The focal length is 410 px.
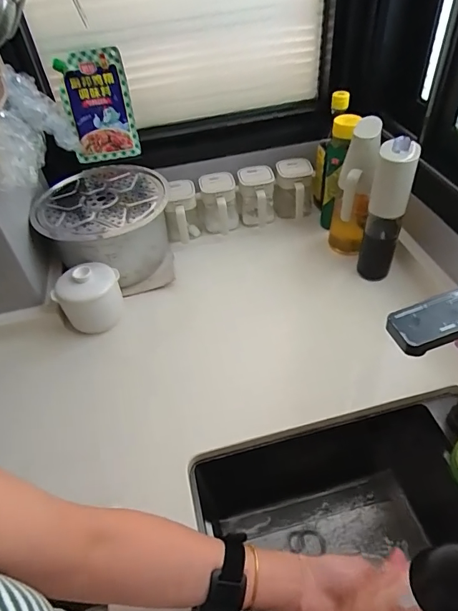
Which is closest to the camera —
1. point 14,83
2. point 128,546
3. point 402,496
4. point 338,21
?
point 128,546

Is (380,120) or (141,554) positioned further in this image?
(380,120)

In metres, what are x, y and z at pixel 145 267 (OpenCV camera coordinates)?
(-0.158, -0.073, 0.783)

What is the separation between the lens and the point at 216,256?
0.889 m

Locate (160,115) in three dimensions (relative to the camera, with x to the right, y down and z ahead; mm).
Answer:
(-152, -420, 911)

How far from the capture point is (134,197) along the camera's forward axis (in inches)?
30.71

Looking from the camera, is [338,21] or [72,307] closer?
[72,307]

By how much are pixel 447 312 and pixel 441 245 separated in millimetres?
437

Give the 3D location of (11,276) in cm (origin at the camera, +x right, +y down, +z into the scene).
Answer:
(-36.5, -4.9, 69.2)

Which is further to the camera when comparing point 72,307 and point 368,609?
point 72,307

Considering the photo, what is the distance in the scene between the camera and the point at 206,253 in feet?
2.904

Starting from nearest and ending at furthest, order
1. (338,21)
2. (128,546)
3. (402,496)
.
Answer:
(128,546) → (402,496) → (338,21)

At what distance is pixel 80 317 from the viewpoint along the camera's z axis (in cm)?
69.3

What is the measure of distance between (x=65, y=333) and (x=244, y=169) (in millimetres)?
501

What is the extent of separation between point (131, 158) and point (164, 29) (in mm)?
243

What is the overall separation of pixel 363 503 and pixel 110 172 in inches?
31.26

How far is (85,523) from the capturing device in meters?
0.349

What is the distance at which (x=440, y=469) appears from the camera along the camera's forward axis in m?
0.722

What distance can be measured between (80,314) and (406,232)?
23.46 inches

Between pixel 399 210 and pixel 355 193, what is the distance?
9.7 centimetres

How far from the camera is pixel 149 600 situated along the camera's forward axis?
14.71 inches

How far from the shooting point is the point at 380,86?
2.703 ft

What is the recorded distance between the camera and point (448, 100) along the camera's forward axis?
0.677 meters
